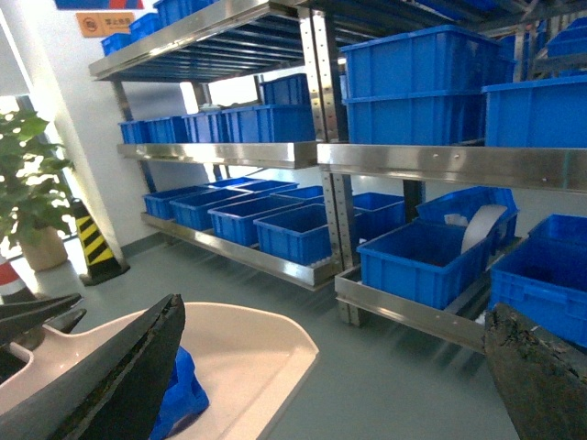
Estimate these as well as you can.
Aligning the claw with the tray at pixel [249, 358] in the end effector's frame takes 5.5 centimetres left and 18.1 centimetres down.
